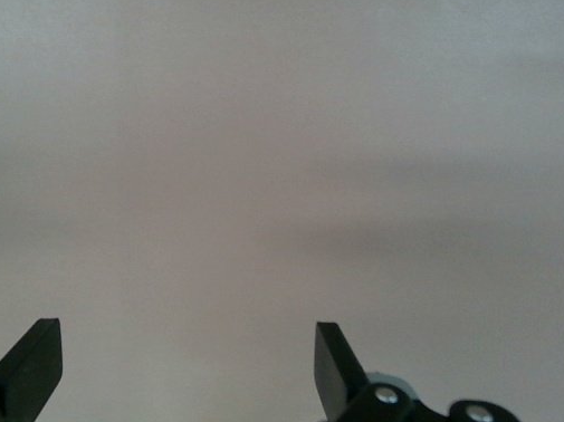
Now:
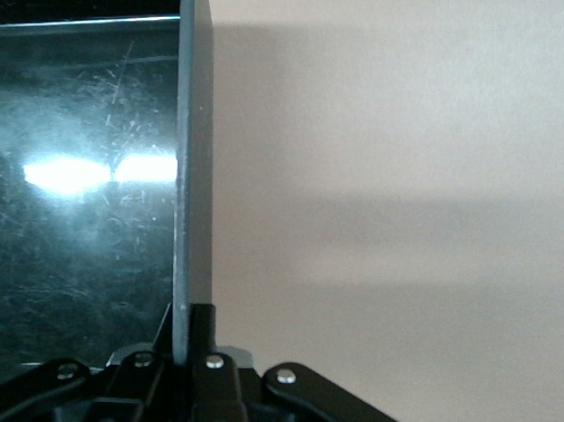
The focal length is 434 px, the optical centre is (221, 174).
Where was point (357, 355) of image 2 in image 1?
[332, 221]
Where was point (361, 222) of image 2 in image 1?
[336, 151]
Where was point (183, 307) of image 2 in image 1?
moved
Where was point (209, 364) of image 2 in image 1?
on the gripper
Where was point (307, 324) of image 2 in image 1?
[306, 204]
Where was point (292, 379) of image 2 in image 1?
on the gripper
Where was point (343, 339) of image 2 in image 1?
[325, 212]
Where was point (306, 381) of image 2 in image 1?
on the gripper
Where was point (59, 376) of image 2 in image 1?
on the gripper
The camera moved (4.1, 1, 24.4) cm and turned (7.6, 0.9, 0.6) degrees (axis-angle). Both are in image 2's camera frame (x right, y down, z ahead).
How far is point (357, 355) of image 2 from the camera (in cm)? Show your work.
In image 1: (332, 221)
Lens distortion: small
Without the rotation = (332, 221) rotated by (-7.6, -0.9, -0.6) degrees = (328, 279)
Disparity in y = 279 - 355 = -76 px
Pixels from centre = 279 - 174 = 105 px
Depth = (focal length × move down - pixels from centre × move ahead) / disparity = (434 × 1 - 105 × 24.4) / (-76) = (434 - 2562) / (-76) = -2128 / (-76) = 28.0 cm
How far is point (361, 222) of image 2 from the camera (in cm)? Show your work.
In image 1: (336, 151)
Lens distortion: small
Without the rotation = (336, 151) rotated by (-7.6, -0.9, -0.6) degrees = (329, 207)
Disparity in x = 329 - 361 = -32 px
Pixels from centre = 329 - 221 = 108 px
Depth = (focal length × move right - pixels from centre × move ahead) / disparity = (434 × 4.1 - 108 × 24.4) / (-32) = (1779.4 - 2635.2) / (-32) = -855.8 / (-32) = 26.7 cm
